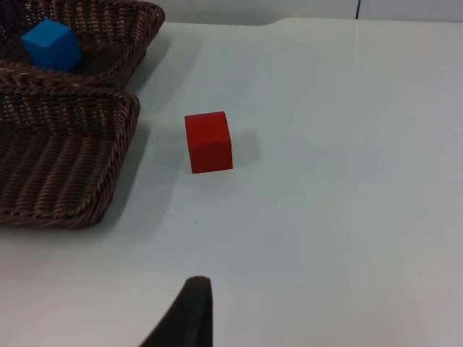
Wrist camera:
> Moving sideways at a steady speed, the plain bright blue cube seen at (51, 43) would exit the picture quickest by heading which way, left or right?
left
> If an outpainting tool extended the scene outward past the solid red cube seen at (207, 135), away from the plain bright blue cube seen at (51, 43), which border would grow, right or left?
right
